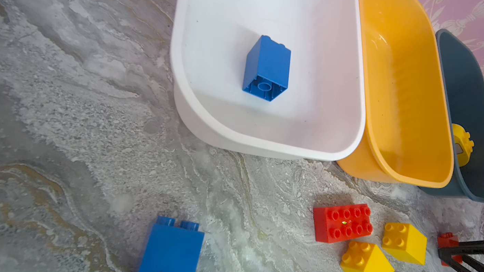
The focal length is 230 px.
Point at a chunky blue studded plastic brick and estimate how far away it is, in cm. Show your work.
Position in the image: (172, 253)
Opposite edges: (144, 252), (196, 266)
Apparent span = √((196 − 144)² + (266 − 252)²) = 54 px
Real span ≈ 3.1 cm
Depth = focal length × real span ÷ apparent span = 230 × 3.1 ÷ 54 = 13.2 cm
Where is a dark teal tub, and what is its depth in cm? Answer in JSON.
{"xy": [470, 112], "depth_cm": 41.3}
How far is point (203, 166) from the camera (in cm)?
19.1
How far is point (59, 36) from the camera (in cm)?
15.6
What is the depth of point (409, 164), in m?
0.32
